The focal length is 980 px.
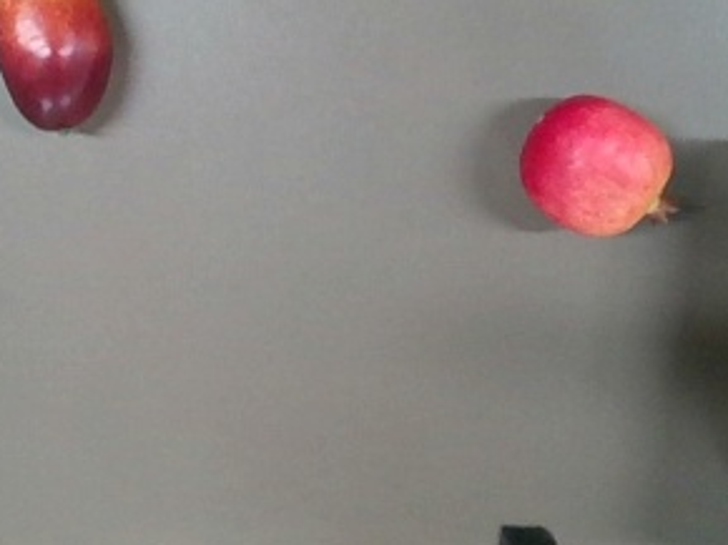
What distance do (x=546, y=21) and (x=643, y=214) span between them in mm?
128

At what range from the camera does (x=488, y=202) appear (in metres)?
0.59

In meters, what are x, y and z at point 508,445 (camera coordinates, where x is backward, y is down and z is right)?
(-0.625, 0.107, 0.088)

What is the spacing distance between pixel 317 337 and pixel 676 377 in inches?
8.64

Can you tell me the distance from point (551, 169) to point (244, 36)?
19.7 cm

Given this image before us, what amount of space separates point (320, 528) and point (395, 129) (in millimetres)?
260

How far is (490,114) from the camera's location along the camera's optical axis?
0.58 meters

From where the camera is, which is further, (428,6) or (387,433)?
(387,433)

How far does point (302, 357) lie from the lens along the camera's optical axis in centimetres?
61.5

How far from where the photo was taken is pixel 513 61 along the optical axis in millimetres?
577

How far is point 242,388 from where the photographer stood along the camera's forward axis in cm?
62.0

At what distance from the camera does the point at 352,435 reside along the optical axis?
2.051 feet

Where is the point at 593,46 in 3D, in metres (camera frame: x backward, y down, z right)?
(-0.575, -0.132, 0.133)

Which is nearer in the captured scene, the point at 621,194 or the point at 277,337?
the point at 621,194

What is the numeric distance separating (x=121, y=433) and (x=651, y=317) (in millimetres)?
339

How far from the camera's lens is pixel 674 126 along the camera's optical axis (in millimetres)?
584

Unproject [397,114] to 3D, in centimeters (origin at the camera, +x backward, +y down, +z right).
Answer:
(-58.4, -9.5, 1.9)

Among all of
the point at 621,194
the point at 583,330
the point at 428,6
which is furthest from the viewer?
the point at 583,330

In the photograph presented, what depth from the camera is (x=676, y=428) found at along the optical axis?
62.2 cm

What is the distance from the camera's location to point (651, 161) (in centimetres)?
52.4

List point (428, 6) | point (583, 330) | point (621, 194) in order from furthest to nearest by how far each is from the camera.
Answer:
point (583, 330), point (428, 6), point (621, 194)

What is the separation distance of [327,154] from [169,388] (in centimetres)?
18.1
